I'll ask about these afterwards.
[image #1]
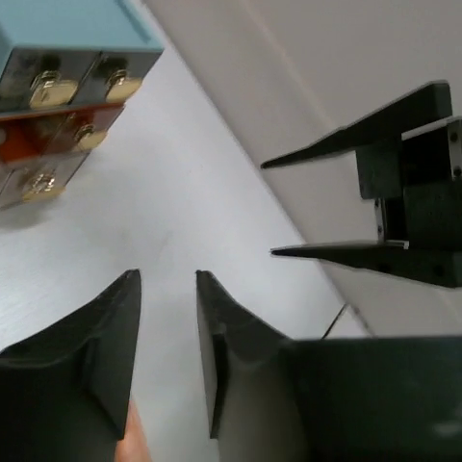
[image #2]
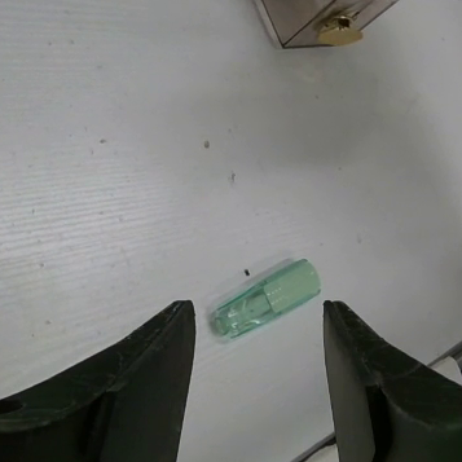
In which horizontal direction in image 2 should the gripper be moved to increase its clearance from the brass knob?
left
